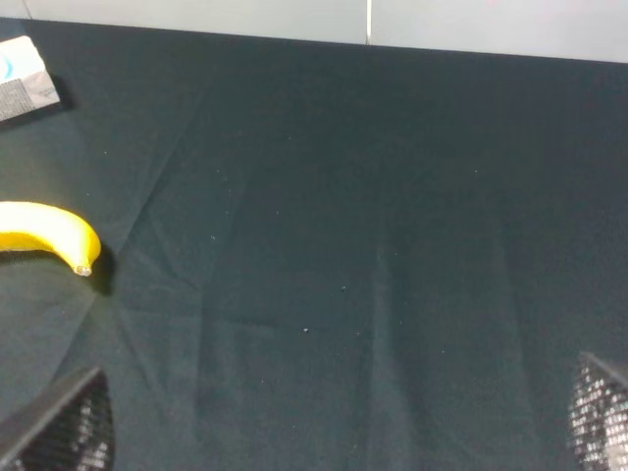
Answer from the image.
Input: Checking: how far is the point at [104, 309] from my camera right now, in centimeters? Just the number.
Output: 44.4
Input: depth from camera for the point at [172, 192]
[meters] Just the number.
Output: 0.523
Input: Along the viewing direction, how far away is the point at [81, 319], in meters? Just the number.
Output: 0.439
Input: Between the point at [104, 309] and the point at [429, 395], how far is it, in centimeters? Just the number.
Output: 24.1
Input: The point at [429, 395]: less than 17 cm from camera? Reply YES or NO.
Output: NO
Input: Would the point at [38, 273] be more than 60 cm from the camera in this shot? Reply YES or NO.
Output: NO
